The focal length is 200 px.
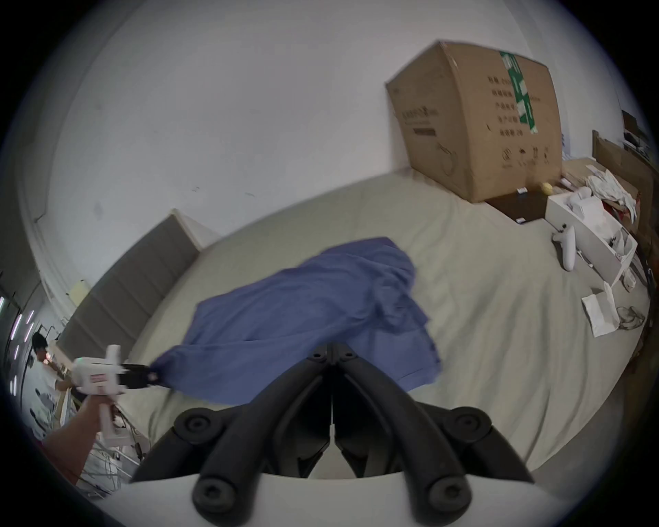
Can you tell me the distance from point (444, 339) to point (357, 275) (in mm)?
207

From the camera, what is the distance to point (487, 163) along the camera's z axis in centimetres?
38.6

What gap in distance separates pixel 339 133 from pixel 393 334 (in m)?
0.976

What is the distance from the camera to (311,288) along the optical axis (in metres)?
0.413

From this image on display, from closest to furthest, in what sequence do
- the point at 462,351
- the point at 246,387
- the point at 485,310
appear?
the point at 462,351 < the point at 485,310 < the point at 246,387

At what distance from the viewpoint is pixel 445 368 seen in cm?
20.5

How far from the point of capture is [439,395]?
18.2 centimetres

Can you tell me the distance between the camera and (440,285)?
0.309 m

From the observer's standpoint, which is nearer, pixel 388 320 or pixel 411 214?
pixel 388 320

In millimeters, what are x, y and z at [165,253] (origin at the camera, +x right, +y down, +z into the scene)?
(-1006, -62, 917)

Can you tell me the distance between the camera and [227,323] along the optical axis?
17.05 inches

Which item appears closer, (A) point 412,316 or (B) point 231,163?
(A) point 412,316

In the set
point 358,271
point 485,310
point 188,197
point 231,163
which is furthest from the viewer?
point 188,197

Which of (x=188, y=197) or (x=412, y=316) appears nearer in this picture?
(x=412, y=316)

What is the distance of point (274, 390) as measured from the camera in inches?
2.50

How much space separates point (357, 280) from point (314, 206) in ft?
2.021

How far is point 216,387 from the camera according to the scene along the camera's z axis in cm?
28.3

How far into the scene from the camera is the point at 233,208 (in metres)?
1.100

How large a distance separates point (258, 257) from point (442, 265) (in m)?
0.589

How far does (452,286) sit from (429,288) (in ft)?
0.138

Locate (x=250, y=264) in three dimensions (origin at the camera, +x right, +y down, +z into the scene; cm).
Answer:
(-28.1, 0.1, 66.0)

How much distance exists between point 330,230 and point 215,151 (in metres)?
0.891

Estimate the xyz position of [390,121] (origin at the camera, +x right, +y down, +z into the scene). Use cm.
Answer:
(32.0, -74.3, 80.7)
